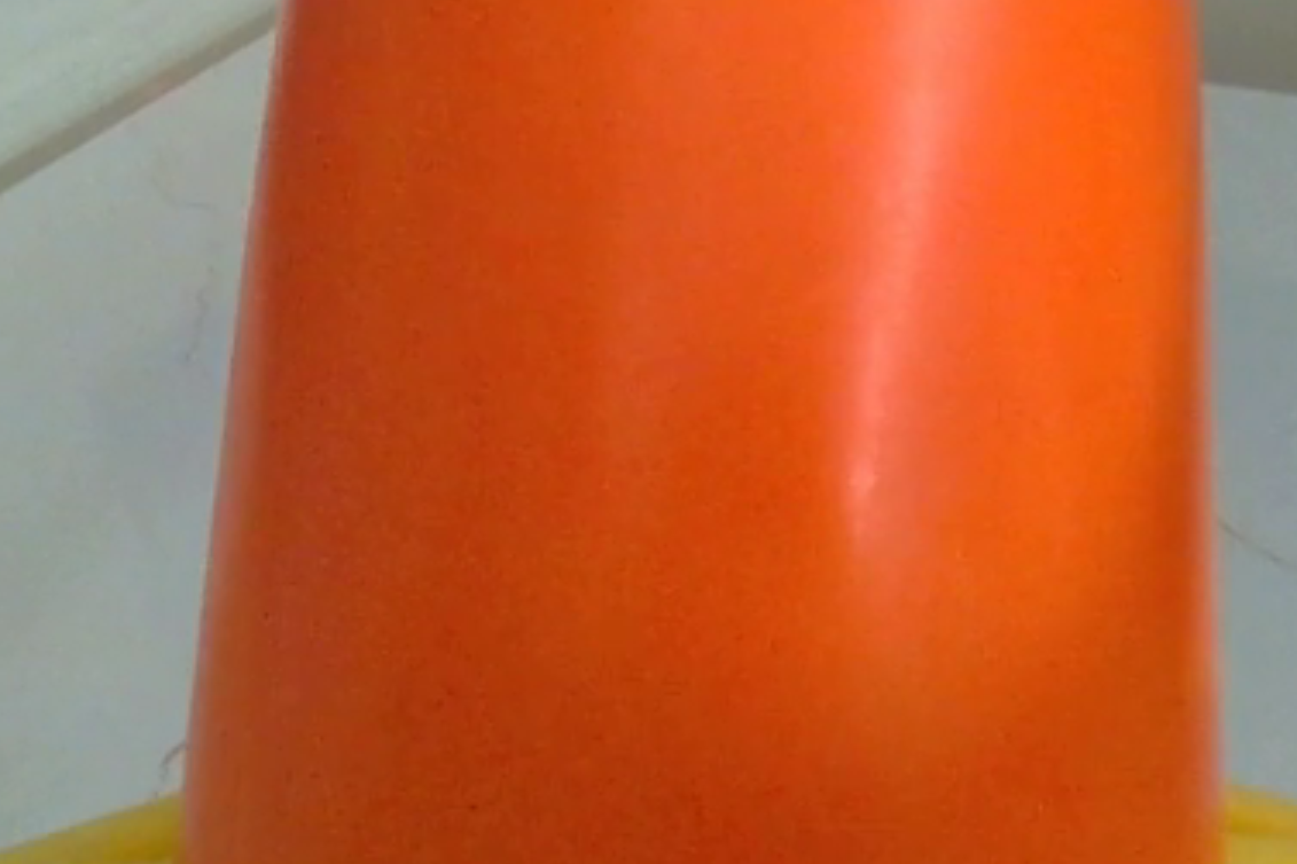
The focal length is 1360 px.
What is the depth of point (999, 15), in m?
0.059
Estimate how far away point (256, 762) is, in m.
0.058
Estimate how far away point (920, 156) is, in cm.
5.6
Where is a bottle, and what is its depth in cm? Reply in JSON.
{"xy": [689, 480], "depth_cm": 5.3}
